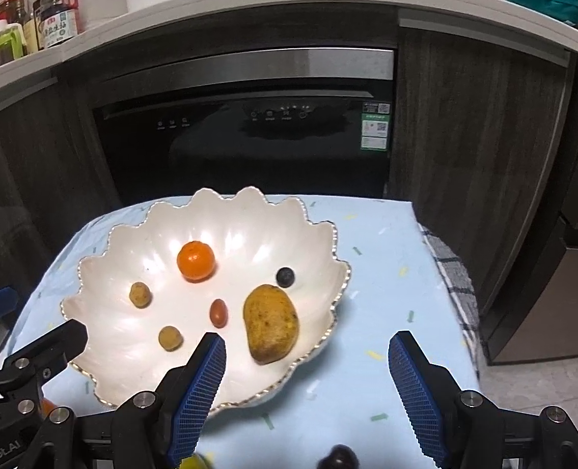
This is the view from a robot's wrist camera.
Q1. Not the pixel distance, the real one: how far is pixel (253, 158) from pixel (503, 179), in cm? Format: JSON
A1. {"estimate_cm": 46.6}

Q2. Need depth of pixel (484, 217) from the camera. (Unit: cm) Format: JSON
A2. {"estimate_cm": 53.6}

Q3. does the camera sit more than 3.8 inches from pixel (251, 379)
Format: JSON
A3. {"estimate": true}

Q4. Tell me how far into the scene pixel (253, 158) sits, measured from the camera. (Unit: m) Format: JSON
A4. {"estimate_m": 0.557}

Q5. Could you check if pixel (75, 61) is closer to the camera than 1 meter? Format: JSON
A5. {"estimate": true}

